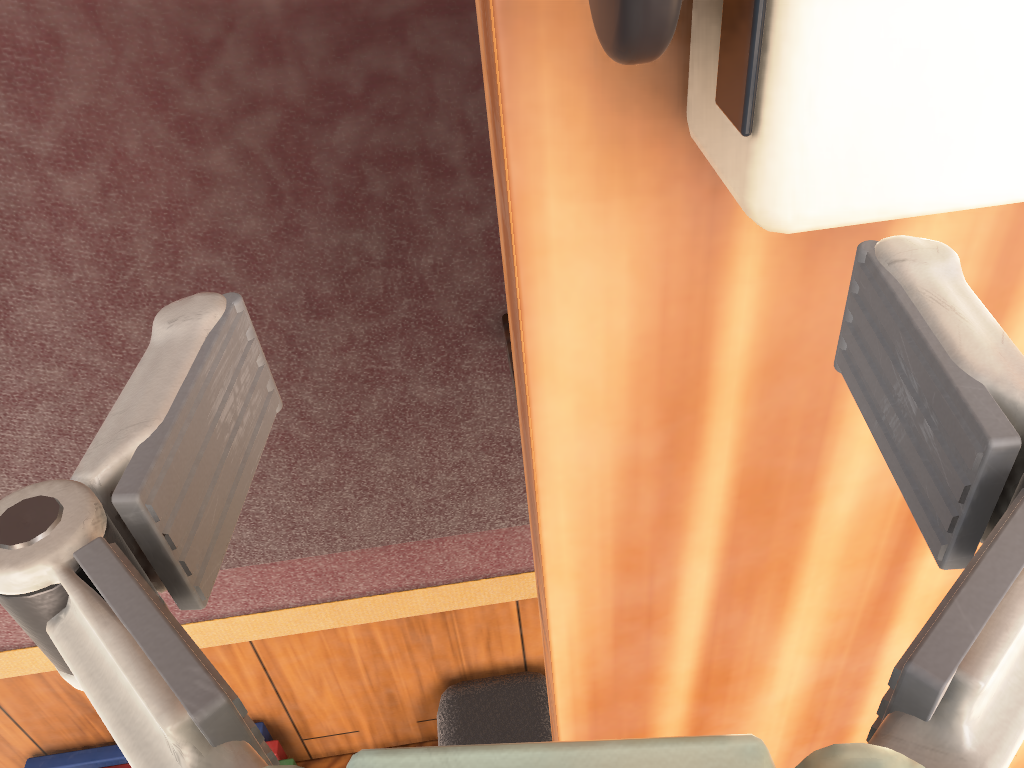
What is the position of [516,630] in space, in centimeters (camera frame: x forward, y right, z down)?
(166.3, 0.9, 50.1)

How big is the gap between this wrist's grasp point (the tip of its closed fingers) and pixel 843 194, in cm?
5.8

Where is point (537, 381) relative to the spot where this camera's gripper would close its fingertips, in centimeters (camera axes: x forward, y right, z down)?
(9.5, 0.1, 0.9)

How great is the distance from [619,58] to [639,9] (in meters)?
0.014

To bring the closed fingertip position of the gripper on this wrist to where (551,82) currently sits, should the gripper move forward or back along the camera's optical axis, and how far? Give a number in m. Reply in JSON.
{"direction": "forward", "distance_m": 0.041}

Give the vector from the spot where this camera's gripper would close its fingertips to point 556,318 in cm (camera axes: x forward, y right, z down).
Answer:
(8.2, 0.6, -0.8)

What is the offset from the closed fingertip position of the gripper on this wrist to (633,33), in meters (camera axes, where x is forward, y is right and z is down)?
(-0.008, 0.013, -0.045)

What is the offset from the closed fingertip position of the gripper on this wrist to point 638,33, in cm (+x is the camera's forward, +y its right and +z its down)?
(-0.8, 1.4, -4.5)

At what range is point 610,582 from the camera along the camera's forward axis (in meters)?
0.296

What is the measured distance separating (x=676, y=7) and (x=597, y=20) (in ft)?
0.077

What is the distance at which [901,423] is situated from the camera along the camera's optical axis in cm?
11.3

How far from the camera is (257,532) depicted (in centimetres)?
134.4

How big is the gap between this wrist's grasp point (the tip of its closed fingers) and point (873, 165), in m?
0.063

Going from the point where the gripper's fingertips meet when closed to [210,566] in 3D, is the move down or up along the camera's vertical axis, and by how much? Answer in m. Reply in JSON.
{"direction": "down", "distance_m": 0.035}

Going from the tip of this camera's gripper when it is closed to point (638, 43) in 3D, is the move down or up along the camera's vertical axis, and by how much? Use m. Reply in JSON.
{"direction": "up", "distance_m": 0.044}

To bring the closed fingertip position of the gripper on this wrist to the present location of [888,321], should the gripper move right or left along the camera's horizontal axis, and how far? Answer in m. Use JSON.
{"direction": "right", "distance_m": 0.047}

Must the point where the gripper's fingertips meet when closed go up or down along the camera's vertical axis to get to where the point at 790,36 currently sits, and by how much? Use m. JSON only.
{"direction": "up", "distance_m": 0.044}

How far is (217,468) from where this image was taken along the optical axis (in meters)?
0.120

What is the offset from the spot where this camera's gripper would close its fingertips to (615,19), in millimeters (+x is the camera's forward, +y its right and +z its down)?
(-5, 11, -48)
